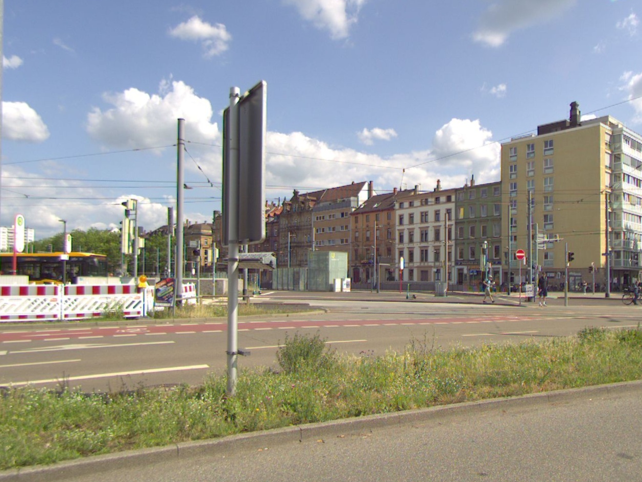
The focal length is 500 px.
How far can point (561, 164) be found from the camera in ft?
236

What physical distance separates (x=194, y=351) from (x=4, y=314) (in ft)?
24.9

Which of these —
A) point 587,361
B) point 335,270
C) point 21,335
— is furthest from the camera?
point 335,270

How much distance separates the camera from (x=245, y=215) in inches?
222

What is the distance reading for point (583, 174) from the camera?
6935 cm

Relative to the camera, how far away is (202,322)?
14.3 m

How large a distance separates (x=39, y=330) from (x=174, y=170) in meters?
8.70

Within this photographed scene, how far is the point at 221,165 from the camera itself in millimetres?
6306

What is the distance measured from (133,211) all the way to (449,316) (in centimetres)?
1358

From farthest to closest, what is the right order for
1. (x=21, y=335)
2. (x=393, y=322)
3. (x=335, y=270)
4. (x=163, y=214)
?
(x=335, y=270), (x=163, y=214), (x=393, y=322), (x=21, y=335)

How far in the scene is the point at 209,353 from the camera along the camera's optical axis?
30.5ft

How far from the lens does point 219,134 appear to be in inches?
248

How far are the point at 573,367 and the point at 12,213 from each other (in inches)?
768

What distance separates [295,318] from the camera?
52.0 feet

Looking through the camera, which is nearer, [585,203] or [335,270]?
[335,270]

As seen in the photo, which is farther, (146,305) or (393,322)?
(146,305)

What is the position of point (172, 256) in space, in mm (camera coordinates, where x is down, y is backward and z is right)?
(587, -19389, -5503)

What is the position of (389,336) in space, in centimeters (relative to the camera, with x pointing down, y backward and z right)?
(218, -1178, 165)

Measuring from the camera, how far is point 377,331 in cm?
1263

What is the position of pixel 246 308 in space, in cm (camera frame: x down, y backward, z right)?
(246, -1917, -278)

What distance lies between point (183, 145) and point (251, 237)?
1623cm

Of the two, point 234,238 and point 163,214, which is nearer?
point 234,238

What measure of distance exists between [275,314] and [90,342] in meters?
7.19
